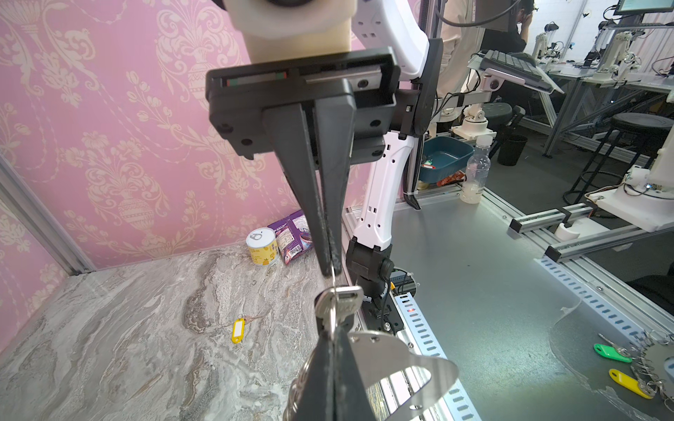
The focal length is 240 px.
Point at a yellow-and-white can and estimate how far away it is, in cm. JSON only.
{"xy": [260, 240], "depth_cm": 61.4}
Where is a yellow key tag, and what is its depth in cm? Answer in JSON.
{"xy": [237, 332], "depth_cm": 48.3}
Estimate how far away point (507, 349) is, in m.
0.432
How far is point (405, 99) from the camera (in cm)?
36.5
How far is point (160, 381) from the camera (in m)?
0.422
